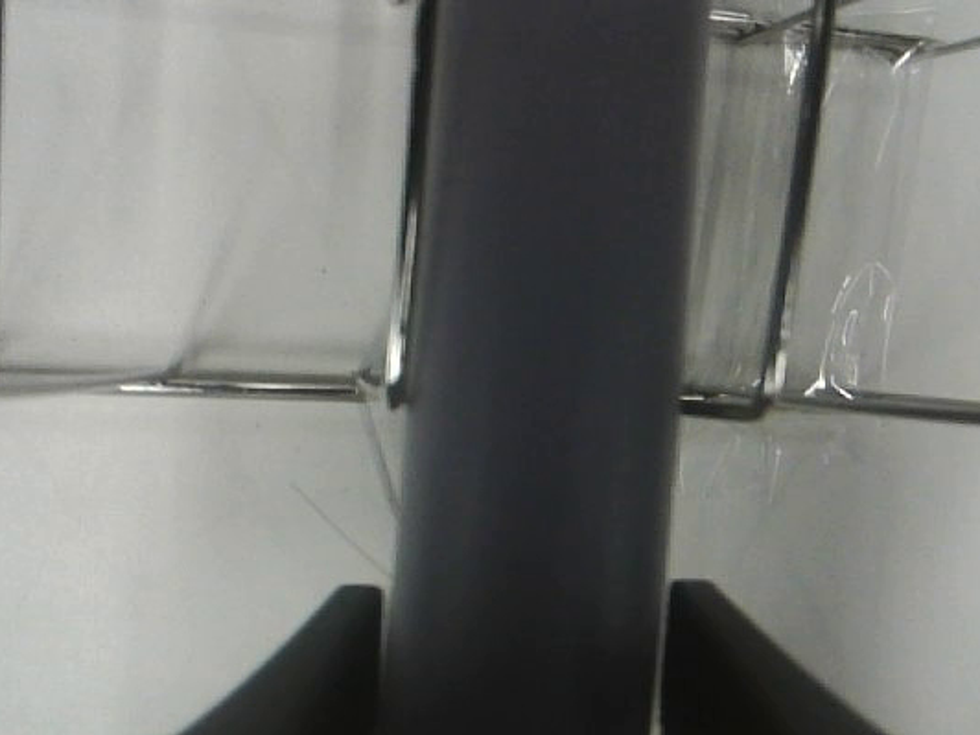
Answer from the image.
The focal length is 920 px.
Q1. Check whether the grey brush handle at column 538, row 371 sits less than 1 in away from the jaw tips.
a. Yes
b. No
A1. b. No

